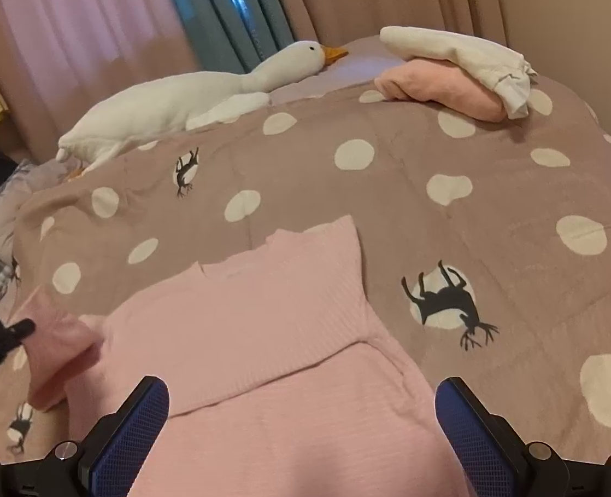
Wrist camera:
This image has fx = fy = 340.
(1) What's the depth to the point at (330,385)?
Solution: Approximately 265 mm
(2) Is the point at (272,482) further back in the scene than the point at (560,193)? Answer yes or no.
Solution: No
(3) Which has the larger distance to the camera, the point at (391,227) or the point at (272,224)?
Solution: The point at (272,224)
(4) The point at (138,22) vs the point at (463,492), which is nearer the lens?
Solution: The point at (463,492)
